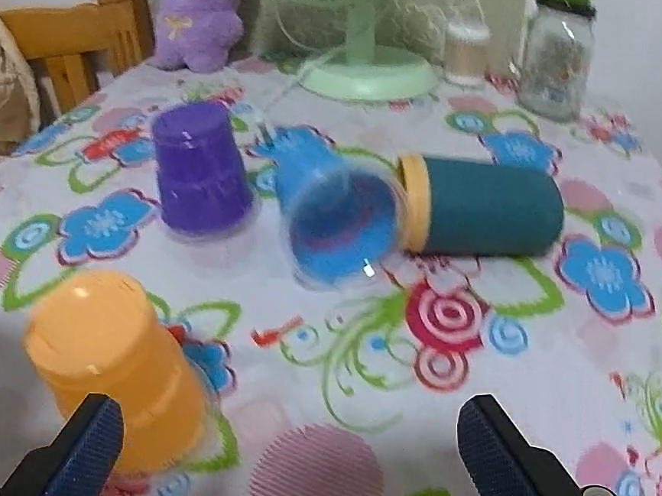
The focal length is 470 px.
With two side-by-side cameras at this spot, which would have the bigger pixel offset between views: the purple cup located at (206, 193) or the orange cup located at (95, 335)?
Answer:
the orange cup
Starting a slow downward pan at the top of the picture, which would a viewer see before the other: the purple cup located at (206, 193) or the orange cup located at (95, 335)?
Answer:
the purple cup
Which side of the purple cup located at (206, 193) would I tap, left or right as seen in the image, to move it farther from the orange cup located at (95, 335)?
Answer:
left
If something is placed just left of the purple cup located at (206, 193) in the picture, is it on the side of the purple cup located at (206, 193) that faces the orange cup located at (95, 335)?
Answer:
yes
